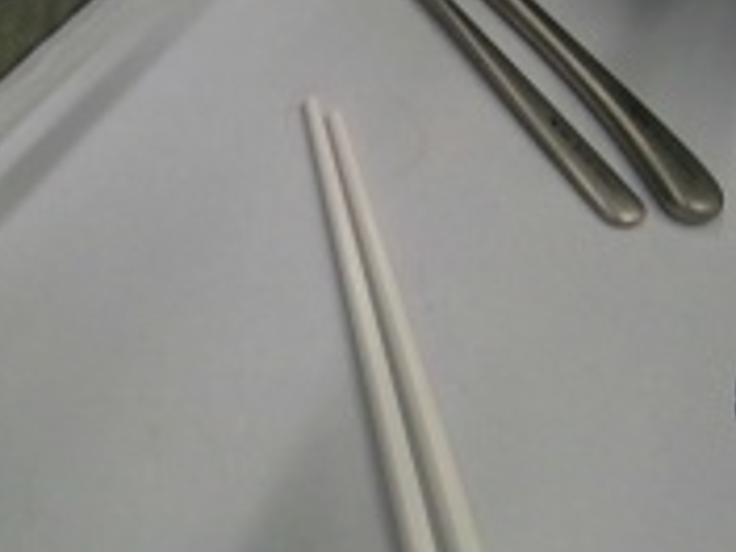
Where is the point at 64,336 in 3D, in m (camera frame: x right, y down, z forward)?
(-0.067, 0.014, 0.196)

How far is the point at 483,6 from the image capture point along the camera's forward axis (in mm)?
303

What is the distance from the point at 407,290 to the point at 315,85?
2.92 inches

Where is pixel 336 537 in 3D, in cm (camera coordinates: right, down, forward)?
(-0.7, 5.1, 18.5)

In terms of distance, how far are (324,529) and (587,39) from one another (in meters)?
0.190

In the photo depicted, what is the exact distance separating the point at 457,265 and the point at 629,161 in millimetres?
70

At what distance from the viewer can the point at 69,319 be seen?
0.199 m

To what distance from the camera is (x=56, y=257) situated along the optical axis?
208 mm

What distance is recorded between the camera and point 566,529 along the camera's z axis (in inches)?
7.79

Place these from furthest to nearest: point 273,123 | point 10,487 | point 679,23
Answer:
point 679,23, point 273,123, point 10,487

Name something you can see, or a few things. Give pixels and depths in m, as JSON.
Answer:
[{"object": "chopsticks", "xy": [391, 374], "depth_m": 0.211}]

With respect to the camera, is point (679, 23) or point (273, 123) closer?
point (273, 123)

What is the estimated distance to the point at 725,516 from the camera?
0.684ft

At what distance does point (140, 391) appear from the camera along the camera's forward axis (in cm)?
19.3

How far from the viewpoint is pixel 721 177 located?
27.4 centimetres

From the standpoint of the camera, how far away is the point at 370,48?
278mm

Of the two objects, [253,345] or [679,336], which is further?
[679,336]

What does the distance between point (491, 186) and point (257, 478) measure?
0.108m
